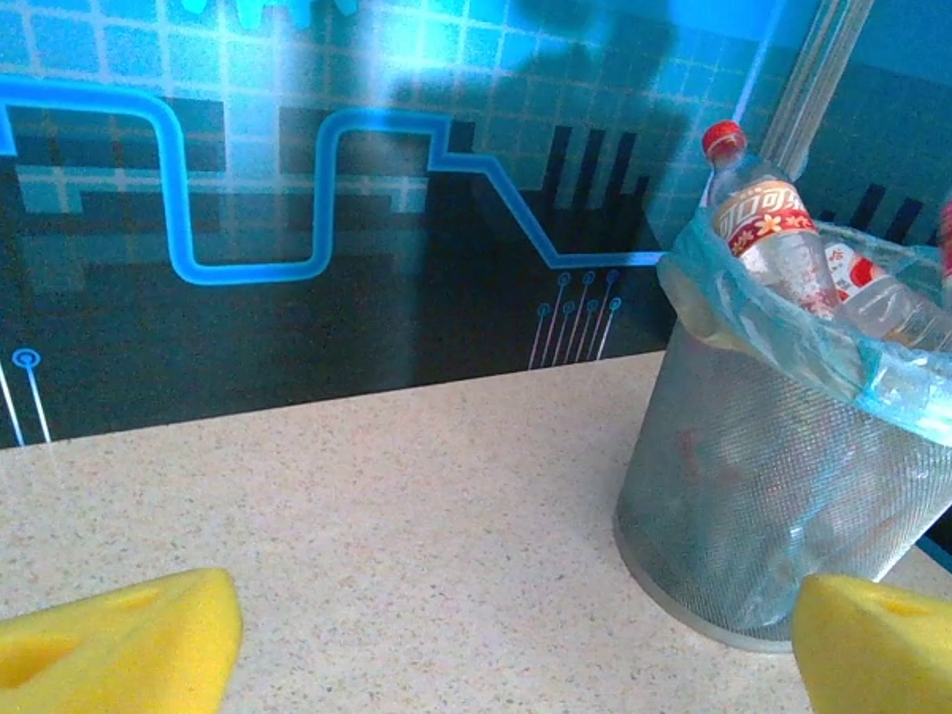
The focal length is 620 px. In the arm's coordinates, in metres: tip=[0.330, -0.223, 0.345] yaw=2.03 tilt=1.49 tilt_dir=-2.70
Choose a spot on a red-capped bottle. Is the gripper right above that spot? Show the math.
Red-capped bottle: at (767, 222)
Where the gripper would land: below the image
Gap right in the image: about 0.175 m
Gap up in the image: about 0.350 m
Image right, in the arm's axes = (cos(yaw), sin(yaw)) = (cos(2.03), sin(2.03)) = (-0.443, 0.896)
Image up, in the arm's axes = (-sin(yaw), cos(yaw)) = (-0.896, -0.443)
Move = gap right * image right + gap up * image up = 0.175 * (-0.443, 0.896) + 0.350 * (-0.896, -0.443) = (-0.391, 0.002) m
Goal = tip + move = (0.330, -0.223) + (-0.391, 0.002) = (-0.061, -0.221) m
Distance to move = sqrt((-0.391)^2 + 0.002^2) = 0.391 m
Lined up (within 0.02 m)? 0.391 >= 0.02, so no
